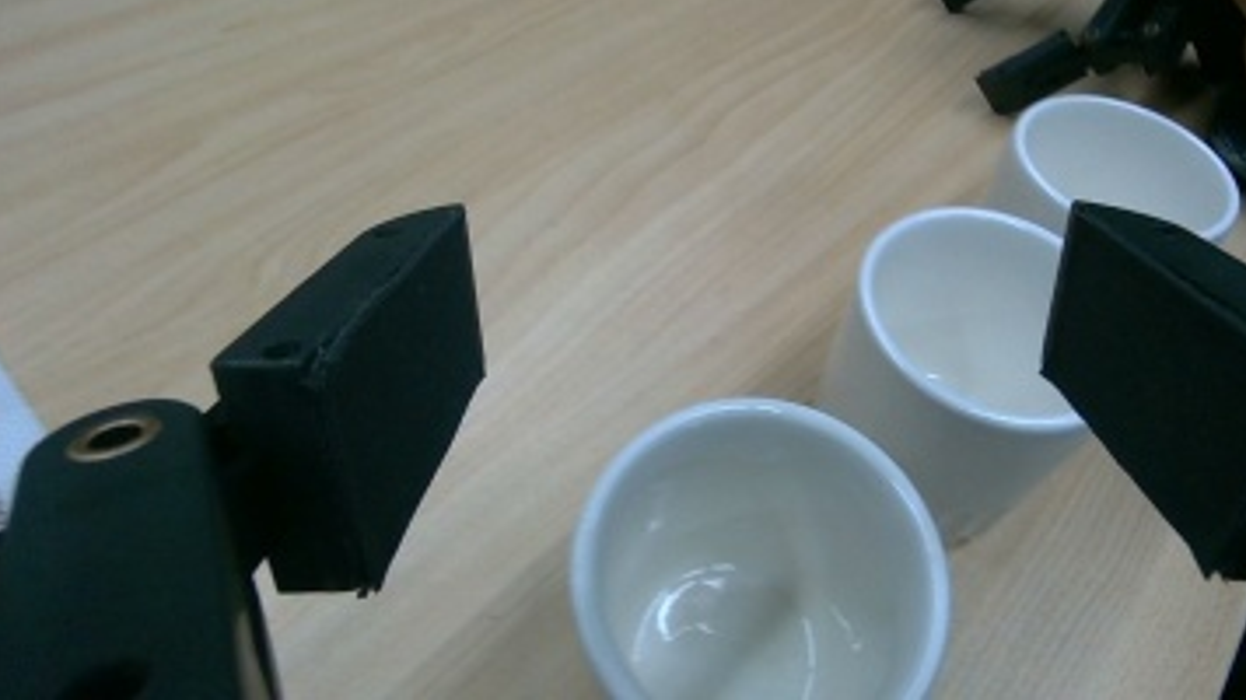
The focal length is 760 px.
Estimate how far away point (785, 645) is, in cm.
17.8
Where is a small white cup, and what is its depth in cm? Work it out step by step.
Position in the image: (1104, 152)
Edge pixels: (1004, 161), (1228, 171)
Size in the image = sqrt((1228 - 1004)^2 + (171 - 161)^2) = 224 px
True size ≈ 6.6 cm
Depth = focal length * true size / size in the image = 760 * 6.6 / 224 = 22.4 cm
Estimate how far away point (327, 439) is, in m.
0.068
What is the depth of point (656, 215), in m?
0.275
